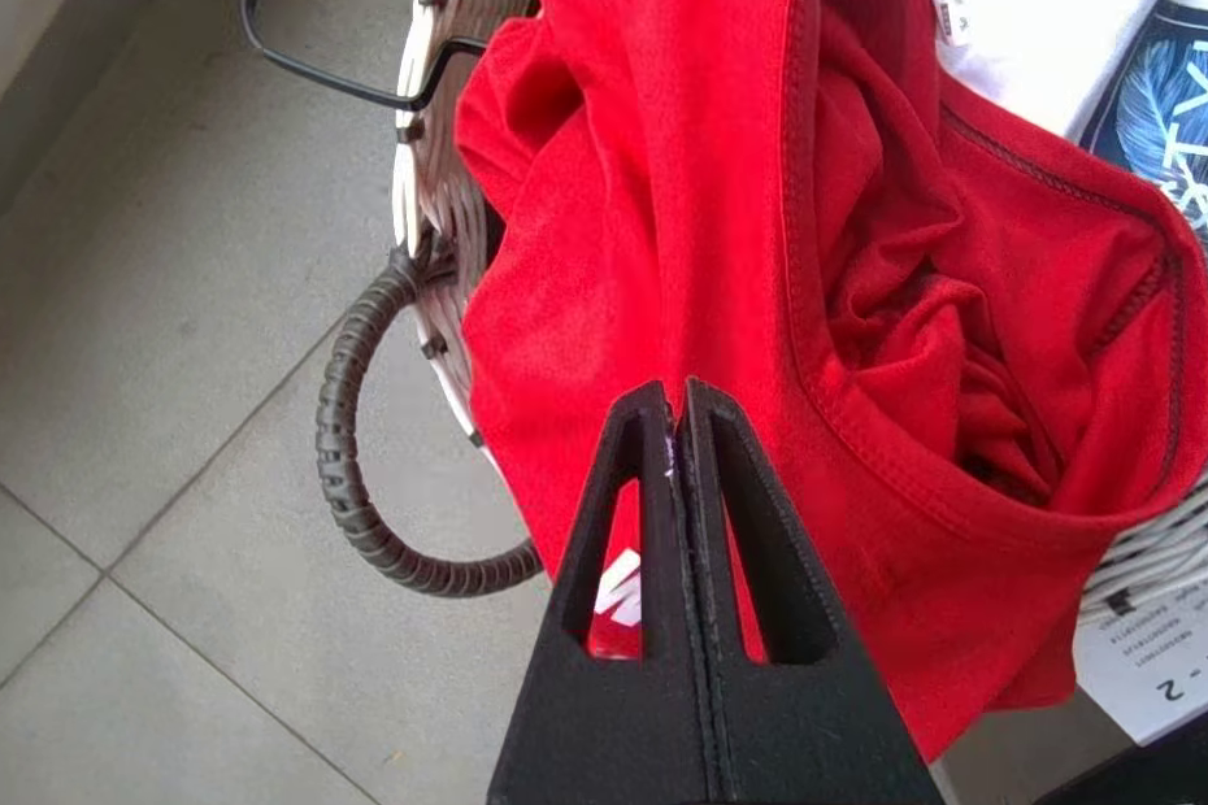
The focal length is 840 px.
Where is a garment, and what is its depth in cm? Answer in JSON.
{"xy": [803, 288], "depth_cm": 19.0}
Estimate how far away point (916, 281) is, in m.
0.229
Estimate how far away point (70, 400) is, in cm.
69.7
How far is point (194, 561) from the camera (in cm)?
74.8
